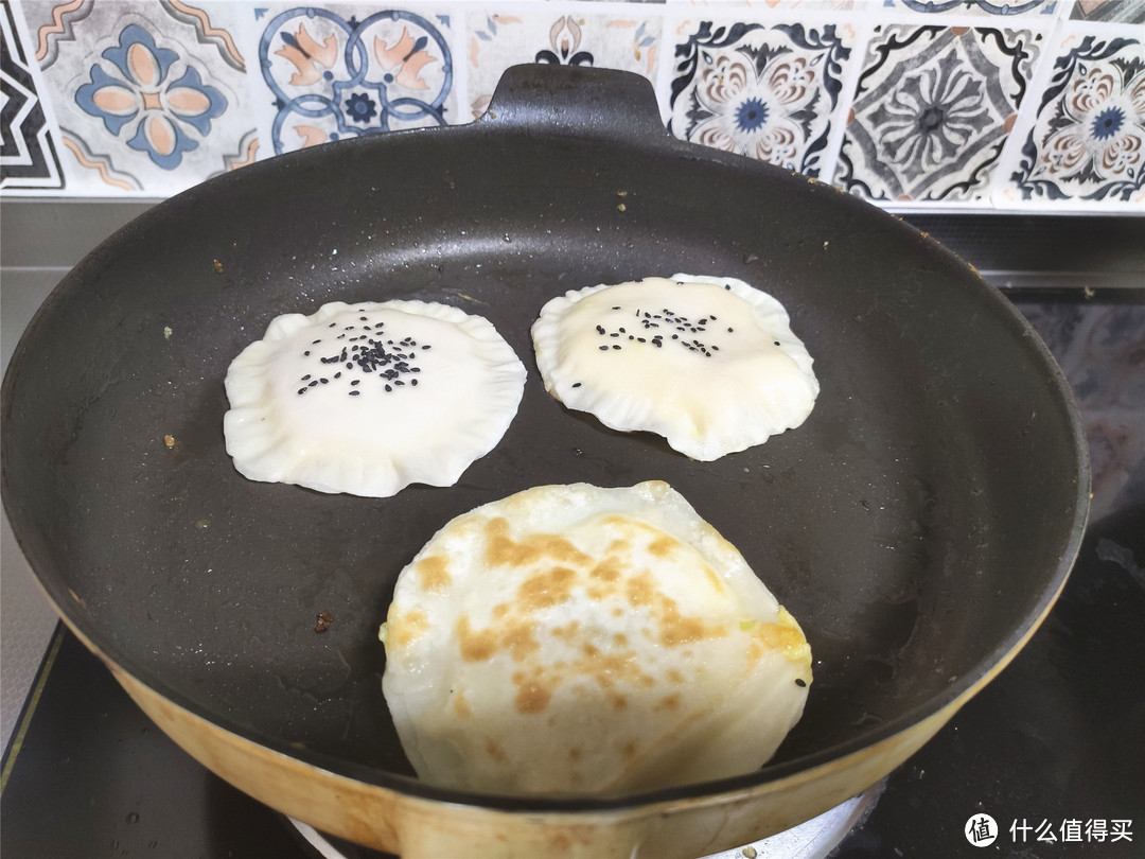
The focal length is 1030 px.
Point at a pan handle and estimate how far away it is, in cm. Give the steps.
Pixel: (577, 102)
Edge pixels: (495, 93), (657, 109)
Apparent size = sqrt((657 - 495)^2 + (109 - 93)^2) = 163 px
True size: about 6.5 cm
Distance from the camera = focal length * true size / apparent size = 1030 * 6.5 / 163 = 41.1 cm
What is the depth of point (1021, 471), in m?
0.343
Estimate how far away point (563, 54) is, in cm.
42.0
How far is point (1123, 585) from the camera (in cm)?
36.3
